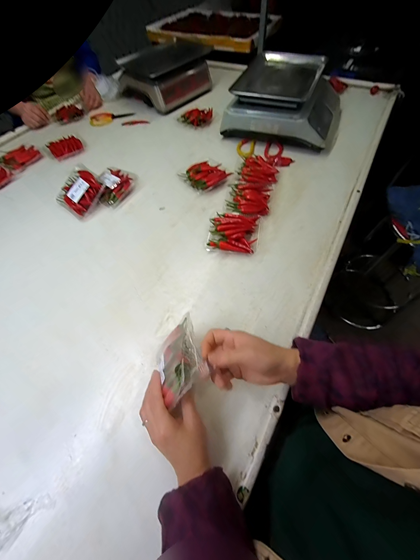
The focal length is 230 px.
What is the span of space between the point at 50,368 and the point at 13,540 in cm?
22.0

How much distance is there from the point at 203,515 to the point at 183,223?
0.539 m

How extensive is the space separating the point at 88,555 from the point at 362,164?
97.8 centimetres

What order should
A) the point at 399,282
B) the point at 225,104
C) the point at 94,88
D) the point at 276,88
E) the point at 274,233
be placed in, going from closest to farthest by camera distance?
the point at 274,233 → the point at 276,88 → the point at 225,104 → the point at 94,88 → the point at 399,282

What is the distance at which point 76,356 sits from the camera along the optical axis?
0.432 metres

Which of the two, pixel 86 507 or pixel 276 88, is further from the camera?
pixel 276 88

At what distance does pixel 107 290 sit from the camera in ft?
1.680

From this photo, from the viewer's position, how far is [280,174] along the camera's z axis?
68.6cm

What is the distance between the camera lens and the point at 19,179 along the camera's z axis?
76.1 centimetres

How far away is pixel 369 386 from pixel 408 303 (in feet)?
4.606

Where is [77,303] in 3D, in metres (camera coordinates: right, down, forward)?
(-0.287, 0.051, 0.503)

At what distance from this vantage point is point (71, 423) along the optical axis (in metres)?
0.382

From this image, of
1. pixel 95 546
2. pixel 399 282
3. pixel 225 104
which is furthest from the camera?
pixel 399 282

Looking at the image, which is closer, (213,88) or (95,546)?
(95,546)

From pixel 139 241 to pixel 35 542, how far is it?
530 mm

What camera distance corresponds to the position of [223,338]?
33.1 centimetres

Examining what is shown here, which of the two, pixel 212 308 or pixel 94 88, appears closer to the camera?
pixel 212 308

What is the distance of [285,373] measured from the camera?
0.316 metres

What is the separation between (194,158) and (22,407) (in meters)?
0.785

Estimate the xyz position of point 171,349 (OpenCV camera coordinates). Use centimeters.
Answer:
(-5.9, 10.6, 35.6)

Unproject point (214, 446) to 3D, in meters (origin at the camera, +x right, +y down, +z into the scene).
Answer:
(0.007, 0.258, 0.361)

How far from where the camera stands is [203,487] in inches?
11.08

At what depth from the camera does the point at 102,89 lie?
40.15 inches
